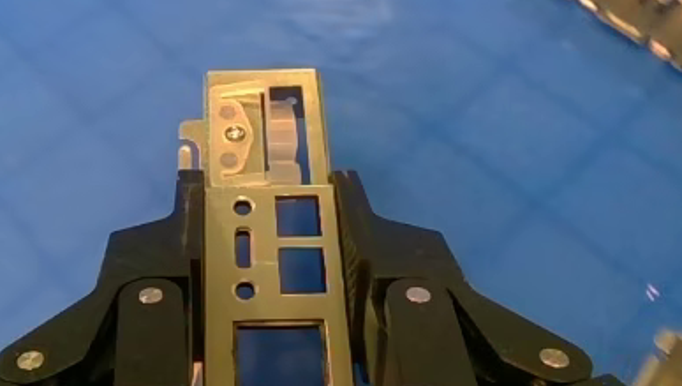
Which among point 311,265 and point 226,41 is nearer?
point 311,265

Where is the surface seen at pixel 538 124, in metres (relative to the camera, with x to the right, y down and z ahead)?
(0.053, -0.019, 0.220)

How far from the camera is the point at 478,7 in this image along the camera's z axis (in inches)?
9.61

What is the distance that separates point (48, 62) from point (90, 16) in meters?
0.022

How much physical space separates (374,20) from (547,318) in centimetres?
10.4

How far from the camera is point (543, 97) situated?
22.6 centimetres

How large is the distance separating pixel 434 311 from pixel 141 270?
0.048 meters

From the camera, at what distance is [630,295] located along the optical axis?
19.3 cm

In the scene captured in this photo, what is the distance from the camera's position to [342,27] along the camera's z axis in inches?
9.30

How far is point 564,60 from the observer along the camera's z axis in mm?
234

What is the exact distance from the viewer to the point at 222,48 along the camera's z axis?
0.228 metres

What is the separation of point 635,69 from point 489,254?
3.10 inches

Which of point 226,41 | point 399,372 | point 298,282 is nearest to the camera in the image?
point 399,372

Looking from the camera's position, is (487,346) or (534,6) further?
(534,6)

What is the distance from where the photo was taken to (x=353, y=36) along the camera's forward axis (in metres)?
0.234

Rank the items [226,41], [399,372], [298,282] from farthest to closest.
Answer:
[226,41]
[298,282]
[399,372]

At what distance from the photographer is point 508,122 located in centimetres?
22.0

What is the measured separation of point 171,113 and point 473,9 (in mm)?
99

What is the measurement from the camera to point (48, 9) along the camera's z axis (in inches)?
9.09

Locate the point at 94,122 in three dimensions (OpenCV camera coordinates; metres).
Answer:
(-0.069, -0.020, 0.207)

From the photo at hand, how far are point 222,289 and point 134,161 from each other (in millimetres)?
68

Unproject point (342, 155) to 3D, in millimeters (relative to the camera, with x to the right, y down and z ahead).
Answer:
(0, -10, 209)
